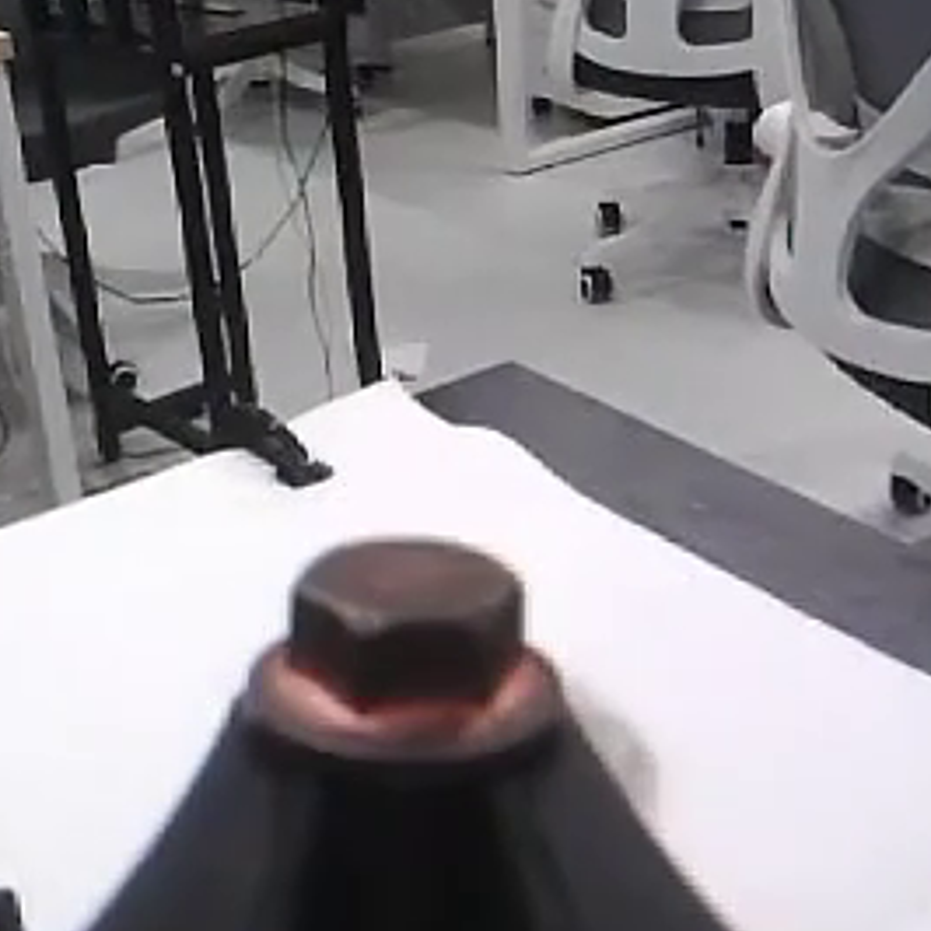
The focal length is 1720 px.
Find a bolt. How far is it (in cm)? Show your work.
Position in the image: (397, 617)
Edges: (292, 624), (523, 624)
Size in the image = 523 - 292 = 231 px
Actual size: about 1.4 cm
Depth = focal length * actual size / size in the image = 1720 * 1.4 / 231 = 10.4 cm
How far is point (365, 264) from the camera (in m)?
2.455
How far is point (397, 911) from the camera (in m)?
0.101
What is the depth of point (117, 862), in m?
0.533
